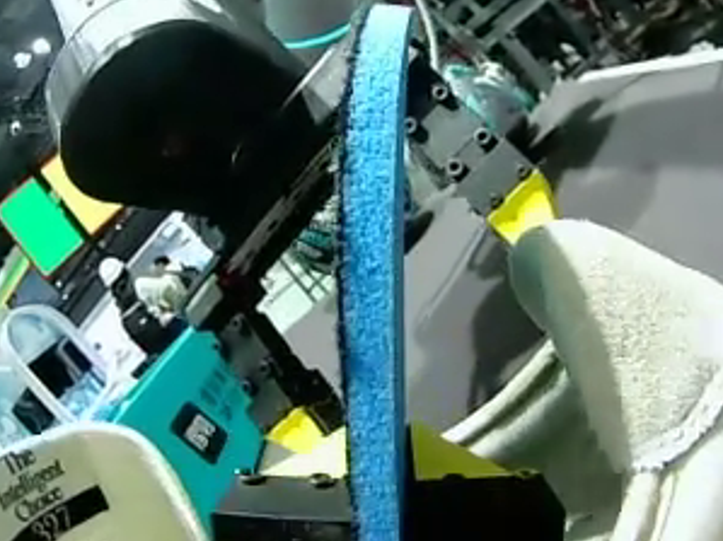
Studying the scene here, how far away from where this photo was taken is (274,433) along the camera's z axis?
169 millimetres

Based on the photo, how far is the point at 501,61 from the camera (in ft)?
6.997

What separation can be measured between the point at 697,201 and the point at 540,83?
2272 millimetres

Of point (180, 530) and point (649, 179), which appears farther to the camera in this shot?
point (649, 179)

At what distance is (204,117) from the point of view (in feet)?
0.493

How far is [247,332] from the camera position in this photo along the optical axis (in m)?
0.185

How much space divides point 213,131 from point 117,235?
7505 millimetres

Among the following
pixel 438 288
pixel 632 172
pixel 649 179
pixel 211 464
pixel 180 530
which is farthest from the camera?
pixel 438 288

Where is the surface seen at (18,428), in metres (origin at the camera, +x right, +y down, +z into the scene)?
(-4.007, 1.870, 4.759)

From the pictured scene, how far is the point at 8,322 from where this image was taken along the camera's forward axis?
513.5 centimetres

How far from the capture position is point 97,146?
0.433ft

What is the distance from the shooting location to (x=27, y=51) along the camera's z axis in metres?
4.819

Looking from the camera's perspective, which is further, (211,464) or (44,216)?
(44,216)

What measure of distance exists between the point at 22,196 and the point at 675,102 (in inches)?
309.57

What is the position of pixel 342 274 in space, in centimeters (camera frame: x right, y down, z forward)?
(-0.3, 0.0, 6.8)

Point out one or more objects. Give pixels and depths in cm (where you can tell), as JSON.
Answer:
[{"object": "sneaker", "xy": [697, 409]}, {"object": "insole", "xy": [371, 291], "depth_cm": 6.7}]

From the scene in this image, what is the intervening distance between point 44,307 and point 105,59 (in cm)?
702.5

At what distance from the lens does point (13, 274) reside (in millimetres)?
6509
